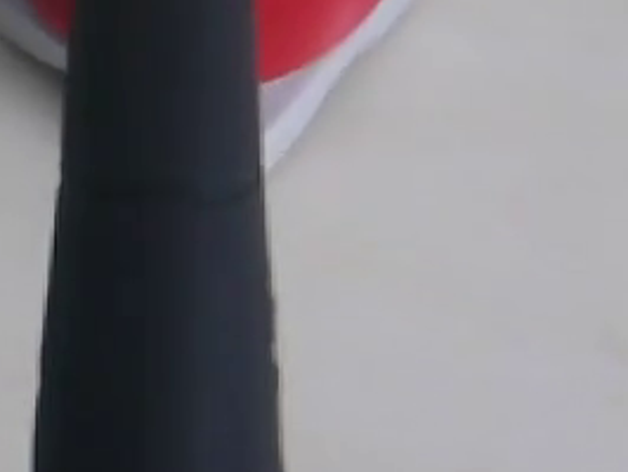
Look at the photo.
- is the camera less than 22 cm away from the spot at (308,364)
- No.
